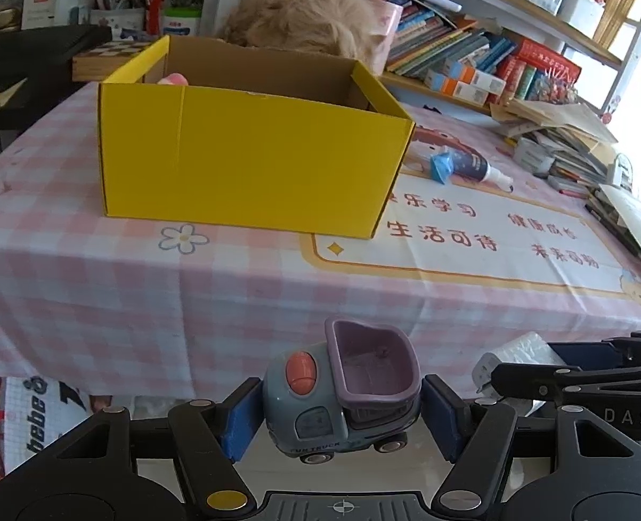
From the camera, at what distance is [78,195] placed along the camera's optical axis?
1.030ft

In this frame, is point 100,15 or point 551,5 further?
point 100,15

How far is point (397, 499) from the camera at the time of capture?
0.057 m

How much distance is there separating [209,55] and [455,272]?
36.2 cm

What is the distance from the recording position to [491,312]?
340 millimetres

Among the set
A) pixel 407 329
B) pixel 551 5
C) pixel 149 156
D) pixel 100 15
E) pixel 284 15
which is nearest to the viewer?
pixel 149 156

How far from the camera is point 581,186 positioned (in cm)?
68.7

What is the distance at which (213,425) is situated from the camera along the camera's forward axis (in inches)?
3.79

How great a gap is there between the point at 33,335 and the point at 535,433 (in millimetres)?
416

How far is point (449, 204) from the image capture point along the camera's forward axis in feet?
1.506

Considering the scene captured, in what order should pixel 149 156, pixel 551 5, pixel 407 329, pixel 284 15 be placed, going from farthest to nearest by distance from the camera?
1. pixel 551 5
2. pixel 284 15
3. pixel 407 329
4. pixel 149 156

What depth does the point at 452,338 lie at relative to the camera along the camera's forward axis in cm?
35.6

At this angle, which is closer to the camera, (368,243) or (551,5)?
(368,243)

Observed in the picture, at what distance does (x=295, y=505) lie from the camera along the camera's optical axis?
57 mm

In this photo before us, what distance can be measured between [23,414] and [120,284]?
613 millimetres

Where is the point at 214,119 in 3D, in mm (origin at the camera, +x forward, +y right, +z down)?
(262, -75, -99)

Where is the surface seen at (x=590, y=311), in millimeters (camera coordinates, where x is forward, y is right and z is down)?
(367, 299, 53)

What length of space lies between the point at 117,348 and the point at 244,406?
28.1 centimetres

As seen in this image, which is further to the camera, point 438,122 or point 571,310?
point 438,122

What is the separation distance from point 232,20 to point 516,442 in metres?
0.629

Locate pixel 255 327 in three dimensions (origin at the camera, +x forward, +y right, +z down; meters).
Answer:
(0.324, -0.054, 0.055)

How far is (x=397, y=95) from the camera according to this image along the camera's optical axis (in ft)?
2.795

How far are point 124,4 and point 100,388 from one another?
0.852m
